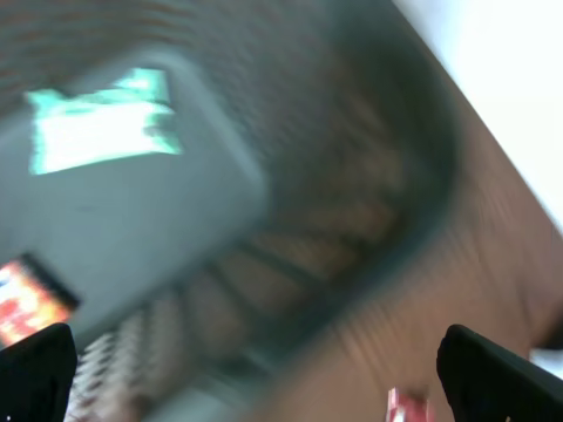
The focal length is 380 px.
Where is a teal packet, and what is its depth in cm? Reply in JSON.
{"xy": [101, 117], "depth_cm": 38.0}
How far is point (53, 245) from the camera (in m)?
0.379
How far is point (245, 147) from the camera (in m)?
0.417
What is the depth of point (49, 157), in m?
0.378
